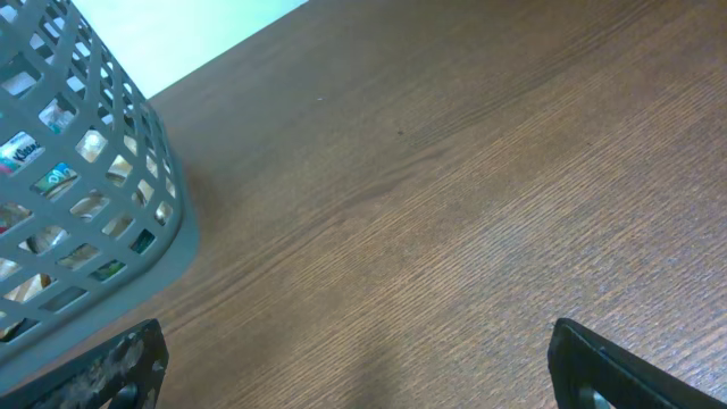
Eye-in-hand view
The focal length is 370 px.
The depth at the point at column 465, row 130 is 11.6 inches.
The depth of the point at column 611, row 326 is 7.2 inches.
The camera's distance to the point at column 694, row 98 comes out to 9.6 inches.
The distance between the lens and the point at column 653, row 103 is 9.9 inches.
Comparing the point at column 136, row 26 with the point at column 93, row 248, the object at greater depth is the point at column 136, row 26.
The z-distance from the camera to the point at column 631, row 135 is 9.6 inches.
